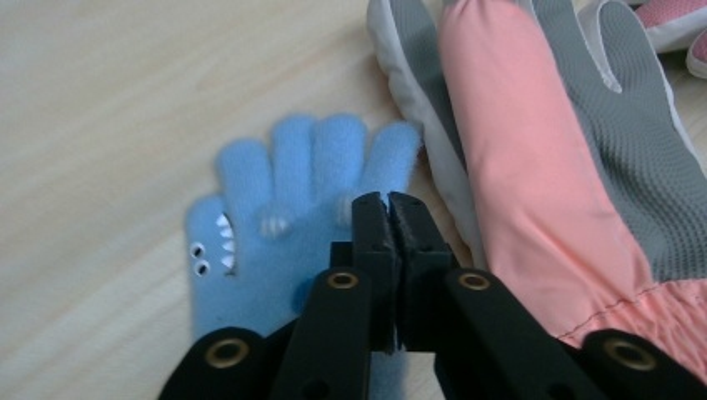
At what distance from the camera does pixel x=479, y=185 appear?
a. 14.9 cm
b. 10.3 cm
b. 10.3 cm
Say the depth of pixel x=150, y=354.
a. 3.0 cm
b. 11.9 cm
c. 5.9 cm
b. 11.9 cm
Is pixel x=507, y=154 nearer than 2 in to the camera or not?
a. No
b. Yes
a. No
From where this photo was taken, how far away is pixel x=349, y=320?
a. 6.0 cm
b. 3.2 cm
a. 6.0 cm
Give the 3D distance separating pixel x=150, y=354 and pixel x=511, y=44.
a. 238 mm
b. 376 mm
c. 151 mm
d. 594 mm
c. 151 mm
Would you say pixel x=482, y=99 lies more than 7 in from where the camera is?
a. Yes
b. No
b. No
